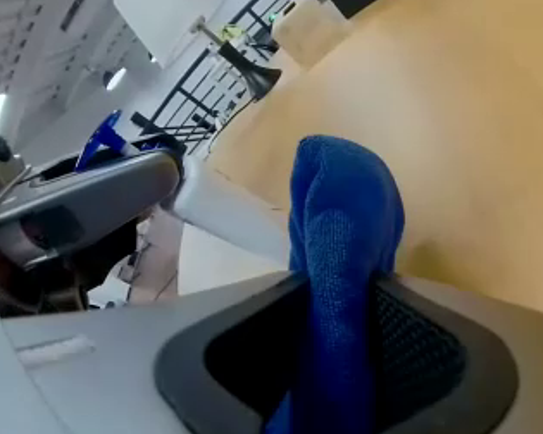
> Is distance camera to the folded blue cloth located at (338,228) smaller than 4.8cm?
no
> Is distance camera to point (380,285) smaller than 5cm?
no
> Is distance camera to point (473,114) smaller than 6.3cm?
no
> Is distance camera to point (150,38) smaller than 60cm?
yes
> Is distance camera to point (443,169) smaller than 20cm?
yes
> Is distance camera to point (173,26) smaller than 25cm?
no
